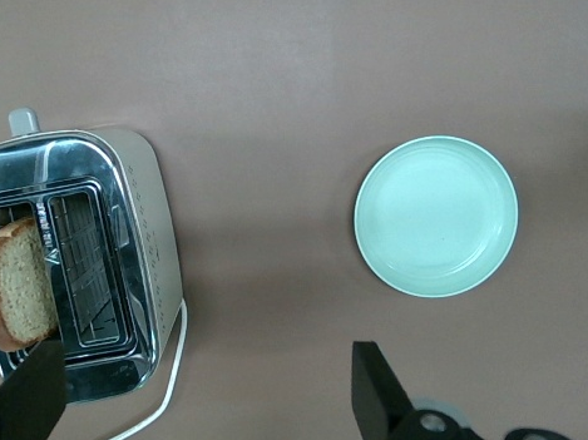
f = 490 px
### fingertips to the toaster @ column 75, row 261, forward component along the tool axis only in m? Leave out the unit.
0.283

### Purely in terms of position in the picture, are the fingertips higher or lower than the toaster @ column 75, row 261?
lower

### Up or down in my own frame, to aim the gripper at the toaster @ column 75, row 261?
down

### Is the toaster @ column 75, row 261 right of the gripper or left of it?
left

